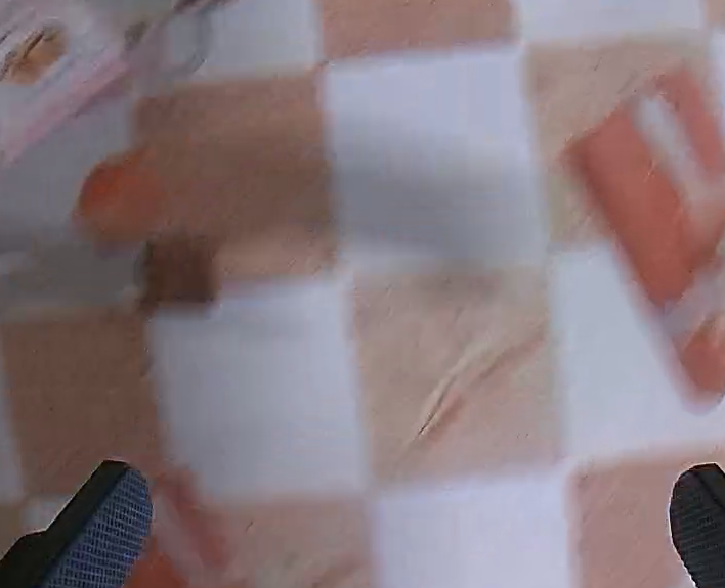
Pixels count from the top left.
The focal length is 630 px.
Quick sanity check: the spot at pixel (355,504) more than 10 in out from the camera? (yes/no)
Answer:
No
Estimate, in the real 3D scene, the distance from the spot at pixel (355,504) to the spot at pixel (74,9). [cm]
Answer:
Roughly 18.3 cm
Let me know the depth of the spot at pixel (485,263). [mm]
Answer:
Roughly 183 mm
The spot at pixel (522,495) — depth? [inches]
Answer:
Roughly 7.3 in
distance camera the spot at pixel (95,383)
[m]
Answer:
Roughly 0.194 m
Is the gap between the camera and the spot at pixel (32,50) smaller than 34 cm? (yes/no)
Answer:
Yes
